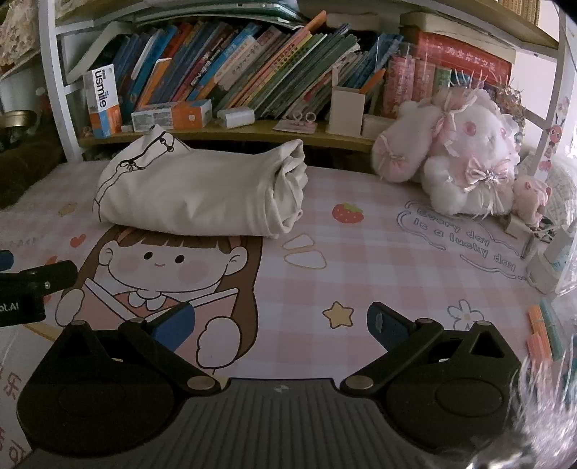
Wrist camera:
nearer of the spot at (x=400, y=62) and the spot at (x=50, y=231):
the spot at (x=50, y=231)
the spot at (x=50, y=231) ↔ the spot at (x=238, y=367) distance:
33 centimeters
lens-to-spot at (x=130, y=149) distance:
30 centimeters
range offset the spot at (x=302, y=245) behind the spot at (x=238, y=367):
9 centimeters
camera-to-spot at (x=425, y=48) distance:
31 centimeters
the spot at (x=314, y=356) camera distance:
18 centimeters
the spot at (x=425, y=48) to the spot at (x=130, y=149) dist:
48 centimeters
